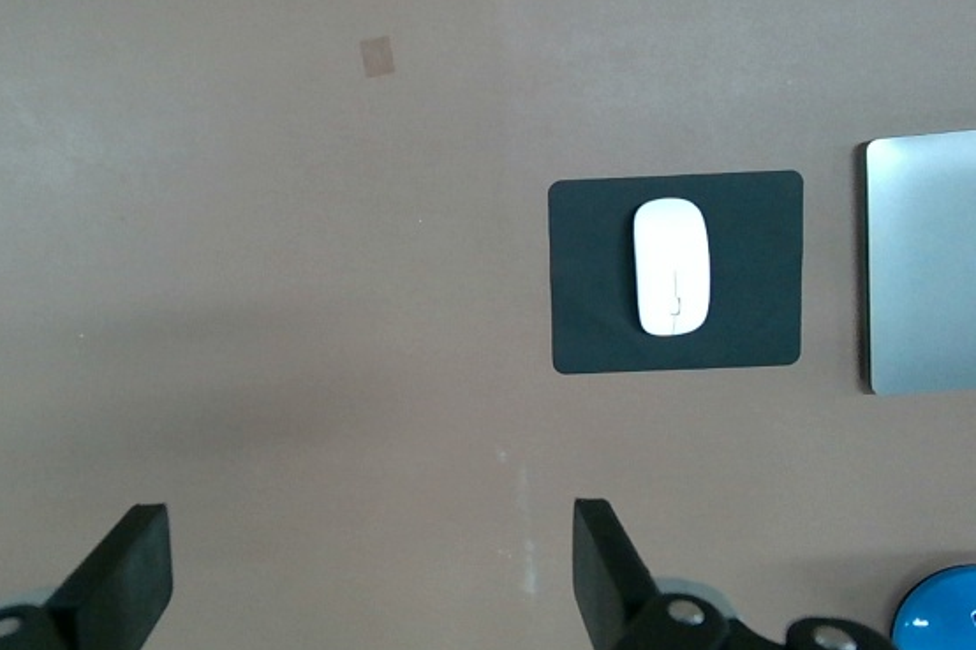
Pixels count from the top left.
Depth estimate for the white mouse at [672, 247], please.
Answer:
544 mm
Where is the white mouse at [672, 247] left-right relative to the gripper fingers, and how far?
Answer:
right: 213 mm
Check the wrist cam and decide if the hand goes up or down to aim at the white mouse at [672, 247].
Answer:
up
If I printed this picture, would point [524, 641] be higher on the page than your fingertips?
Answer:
no
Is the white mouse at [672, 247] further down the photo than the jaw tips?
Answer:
no
